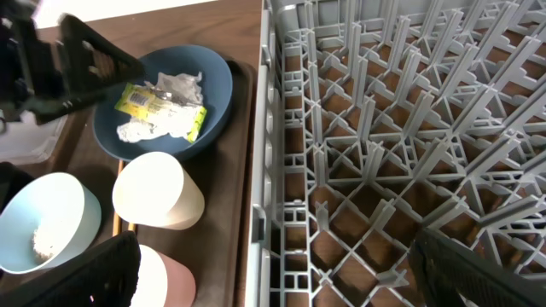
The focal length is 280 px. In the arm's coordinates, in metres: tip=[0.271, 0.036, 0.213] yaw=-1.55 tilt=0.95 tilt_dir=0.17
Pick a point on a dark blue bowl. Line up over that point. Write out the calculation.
Dark blue bowl: at (177, 60)
Where the gripper would land: (313, 287)
Gap right in the image ≈ -0.182 m
Gap up in the image ≈ 0.309 m
Image right, in the arm's axes = (cos(yaw), sin(yaw)) = (cos(-1.55), sin(-1.55)) = (0.021, -1.000)
Image up, in the arm's axes = (-sin(yaw), cos(yaw)) = (1.000, 0.021)
Move = gap right · image right + gap up · image up = -0.182 · (0.021, -1.000) + 0.309 · (1.000, 0.021) = (0.305, 0.188) m
New position = tip + move = (0.271, 0.036) + (0.305, 0.188) = (0.576, 0.224) m
Length of the move = √(0.305² + 0.188²) = 0.358 m
Lined up before moving (within 0.02 m)? 0.358 ≥ 0.02, so no
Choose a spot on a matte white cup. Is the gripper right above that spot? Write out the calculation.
Matte white cup: at (158, 199)
Where the gripper would land: (313, 287)
Gap right in the image ≈ -0.139 m
Gap up in the image ≈ 0.073 m
Image right, in the arm's axes = (cos(yaw), sin(yaw)) = (cos(-1.55), sin(-1.55)) = (0.021, -1.000)
Image up, in the arm's axes = (-sin(yaw), cos(yaw)) = (1.000, 0.021)
Move = gap right · image right + gap up · image up = -0.139 · (0.021, -1.000) + 0.073 · (1.000, 0.021) = (0.070, 0.141) m
New position = tip + move = (0.271, 0.036) + (0.070, 0.141) = (0.341, 0.177) m
Length of the move = √(0.070² + 0.141²) = 0.157 m
Lined up (within 0.02 m)? 0.157 ≥ 0.02, so no
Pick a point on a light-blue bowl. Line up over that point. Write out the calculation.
Light-blue bowl: at (55, 197)
Where the gripper would land: (313, 287)
Gap right in the image ≈ -0.329 m
Gap up in the image ≈ 0.106 m
Image right, in the arm's axes = (cos(yaw), sin(yaw)) = (cos(-1.55), sin(-1.55)) = (0.021, -1.000)
Image up, in the arm's axes = (-sin(yaw), cos(yaw)) = (1.000, 0.021)
Move = gap right · image right + gap up · image up = -0.329 · (0.021, -1.000) + 0.106 · (1.000, 0.021) = (0.099, 0.331) m
New position = tip + move = (0.271, 0.036) + (0.099, 0.331) = (0.370, 0.367) m
Length of the move = √(0.099² + 0.331²) = 0.345 m
Lined up before moving (within 0.02 m)? 0.345 ≥ 0.02, so no
